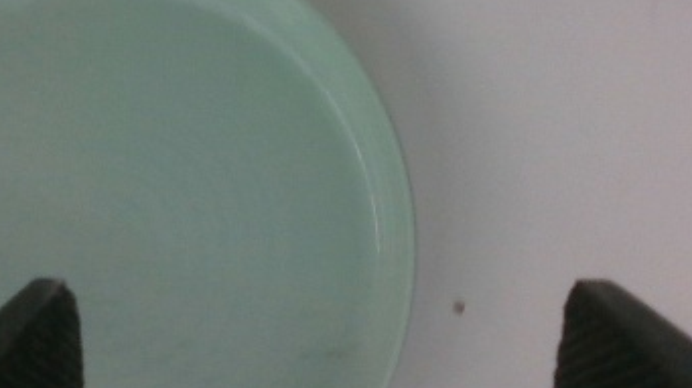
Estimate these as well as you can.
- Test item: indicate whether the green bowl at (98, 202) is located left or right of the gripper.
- left
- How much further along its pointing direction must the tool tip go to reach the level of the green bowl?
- about 16.1 cm
